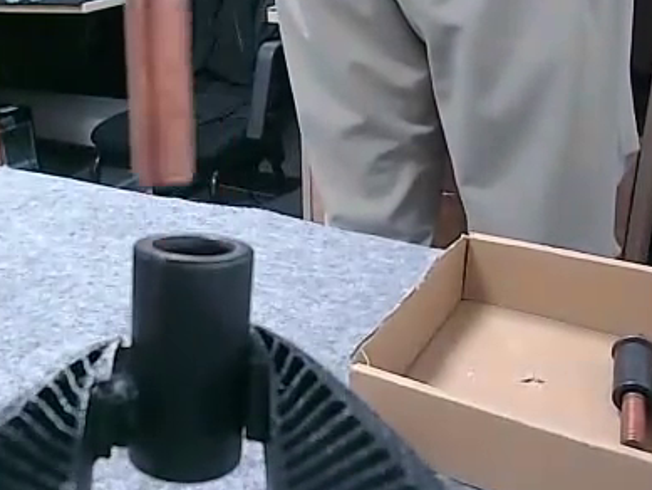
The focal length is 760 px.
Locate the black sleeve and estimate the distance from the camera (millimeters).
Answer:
(191,353), 115 millimeters

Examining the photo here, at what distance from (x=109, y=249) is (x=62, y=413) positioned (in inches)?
14.99

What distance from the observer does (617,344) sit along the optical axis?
1.221 feet

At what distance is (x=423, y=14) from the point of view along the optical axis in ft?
2.06

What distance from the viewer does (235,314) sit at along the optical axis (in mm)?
118

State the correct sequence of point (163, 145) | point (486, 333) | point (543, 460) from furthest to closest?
point (486, 333) > point (543, 460) > point (163, 145)

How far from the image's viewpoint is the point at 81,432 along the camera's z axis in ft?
0.33

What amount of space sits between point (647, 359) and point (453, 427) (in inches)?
3.99

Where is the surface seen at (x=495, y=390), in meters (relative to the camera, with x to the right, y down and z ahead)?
(0.073, 0.063, 0.347)

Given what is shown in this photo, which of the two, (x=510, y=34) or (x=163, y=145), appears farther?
(x=510, y=34)

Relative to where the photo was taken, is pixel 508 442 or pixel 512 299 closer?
pixel 508 442

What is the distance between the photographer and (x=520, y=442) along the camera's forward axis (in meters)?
0.30

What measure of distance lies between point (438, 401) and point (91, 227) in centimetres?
28.2

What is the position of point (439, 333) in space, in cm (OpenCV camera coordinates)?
(5.6, 4.3, 39.1)

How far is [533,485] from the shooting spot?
29.9cm

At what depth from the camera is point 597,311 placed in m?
0.40

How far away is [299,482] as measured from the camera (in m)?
0.10
